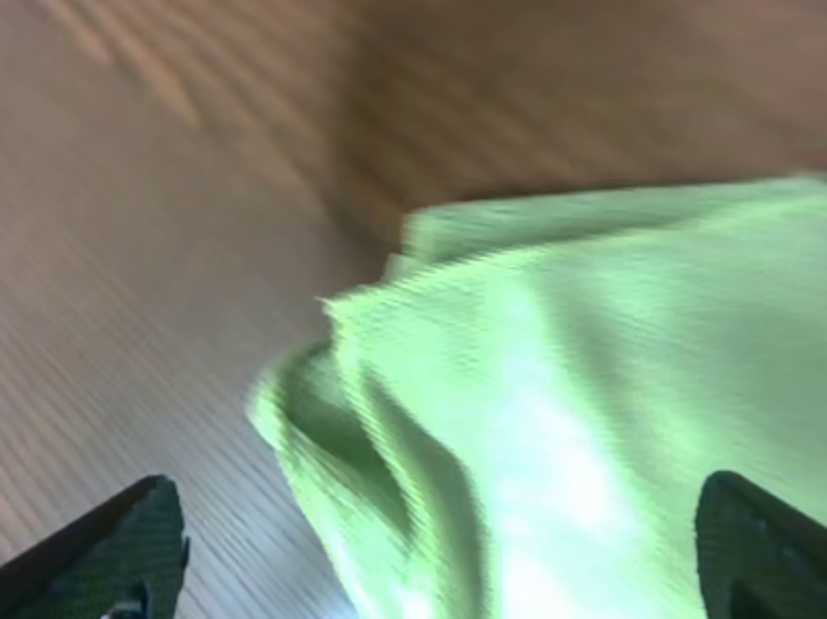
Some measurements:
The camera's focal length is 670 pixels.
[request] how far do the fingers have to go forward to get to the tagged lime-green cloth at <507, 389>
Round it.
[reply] 7 centimetres
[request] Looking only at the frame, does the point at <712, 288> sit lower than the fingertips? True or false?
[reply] false
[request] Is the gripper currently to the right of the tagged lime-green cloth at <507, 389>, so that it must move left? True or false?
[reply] false
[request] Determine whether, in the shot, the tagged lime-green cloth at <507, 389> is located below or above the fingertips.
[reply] above
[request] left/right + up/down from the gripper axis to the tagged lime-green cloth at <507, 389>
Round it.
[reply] right 2 centimetres and down 3 centimetres
